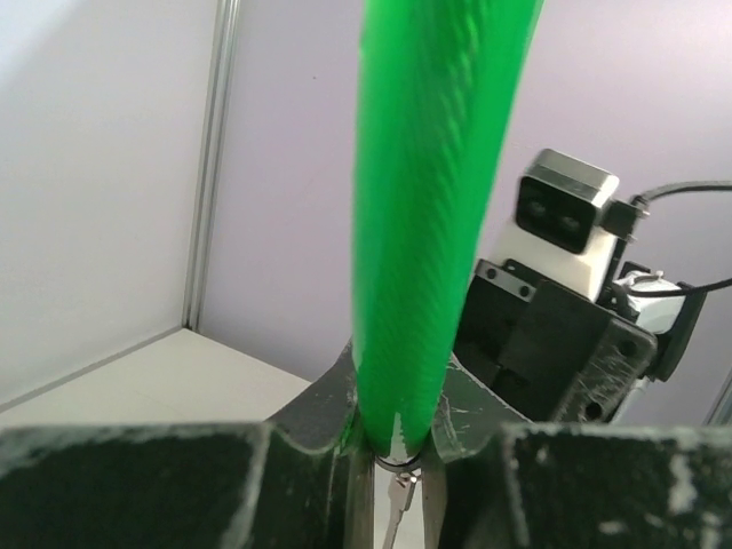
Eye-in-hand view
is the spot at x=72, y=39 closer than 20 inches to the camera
no
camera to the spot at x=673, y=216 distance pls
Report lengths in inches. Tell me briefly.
Depth: 29.0 inches.
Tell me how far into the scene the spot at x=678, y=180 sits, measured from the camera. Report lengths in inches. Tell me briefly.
About 28.4 inches.
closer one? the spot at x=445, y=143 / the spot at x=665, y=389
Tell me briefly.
The spot at x=445, y=143, by the look of it.
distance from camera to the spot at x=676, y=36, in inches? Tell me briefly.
Roughly 26.8 inches from the viewpoint.
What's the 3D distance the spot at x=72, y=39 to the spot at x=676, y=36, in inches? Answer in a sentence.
They're about 33.4 inches apart.
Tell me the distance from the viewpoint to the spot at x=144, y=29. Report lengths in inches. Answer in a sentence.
The spot at x=144, y=29 sits about 31.1 inches away.
